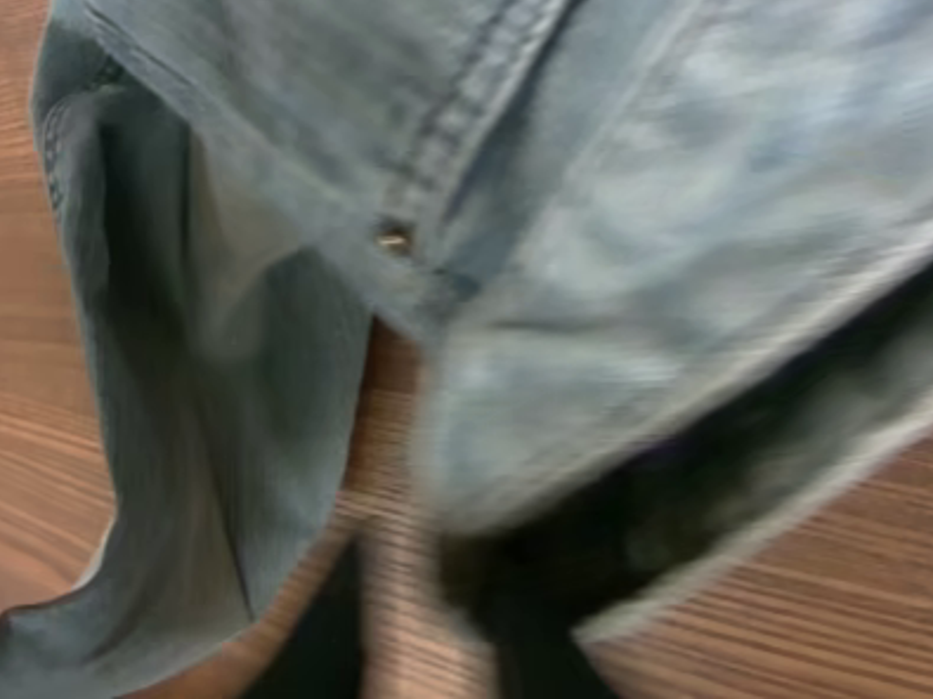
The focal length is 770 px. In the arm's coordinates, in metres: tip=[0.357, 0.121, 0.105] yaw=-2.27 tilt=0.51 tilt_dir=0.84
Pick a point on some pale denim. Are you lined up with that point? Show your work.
Pale denim: pixel (681, 116)
Going straight down, the gripper lands at: (674, 249)
Offset right in the picture ≈ 0.013 m
Offset up in the picture ≈ 0.047 m
Picture right, in the arm's axes = (cos(yaw), sin(yaw)) = (cos(-2.27), sin(-2.27)) = (-0.644, -0.765)
Picture up, in the arm's axes = (-sin(yaw), cos(yaw)) = (0.765, -0.644)
Move = offset right * picture right + offset up * picture up = 0.013 * (-0.644, -0.765) + 0.047 * (0.765, -0.644) = (0.028, -0.040) m
Goal = tip + move = (0.357, 0.121) + (0.028, -0.040) = (0.385, 0.081) m
Distance to move = sqrt(0.028^2 + (-0.040)^2) = 0.049 m
Lined up (within 0.02 m)? 0.049 >= 0.02, so no
